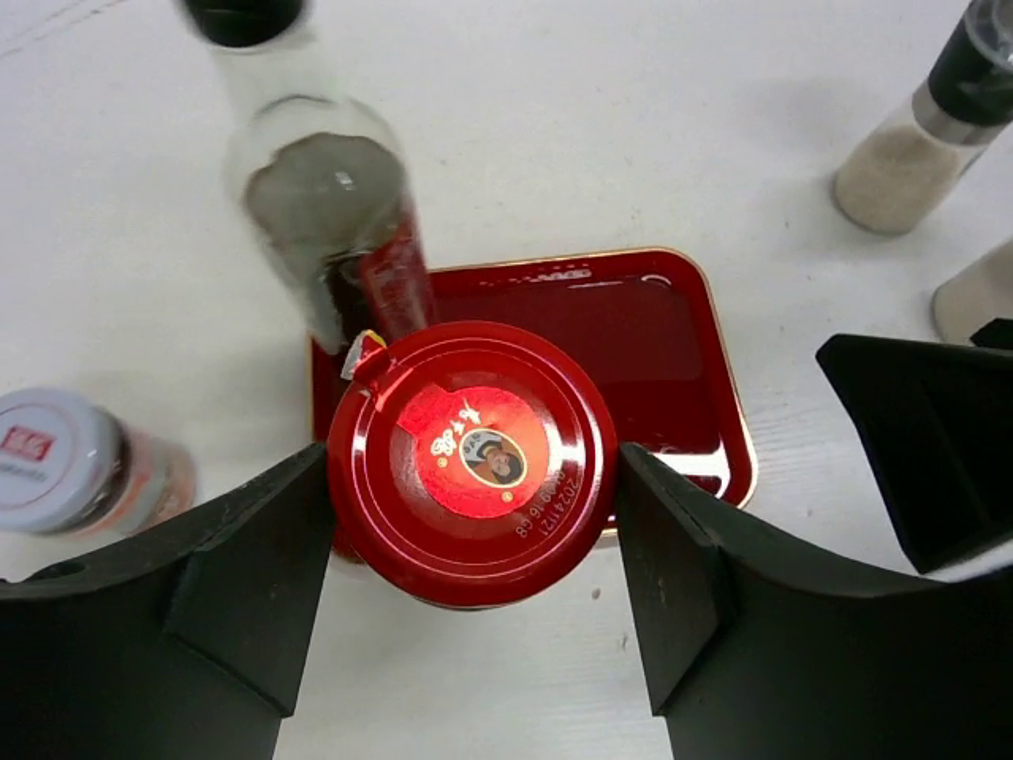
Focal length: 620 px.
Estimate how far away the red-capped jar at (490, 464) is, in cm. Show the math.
Physical size ~ 6.3 cm
Opposite edges: (328, 464), (614, 464)
Apparent size = 614 - 328 = 286 px
Depth = focal length * physical size / apparent size = 620 * 6.3 / 286 = 13.7 cm
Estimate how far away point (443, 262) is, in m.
0.396
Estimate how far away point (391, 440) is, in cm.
13.8
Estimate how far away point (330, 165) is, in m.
0.194
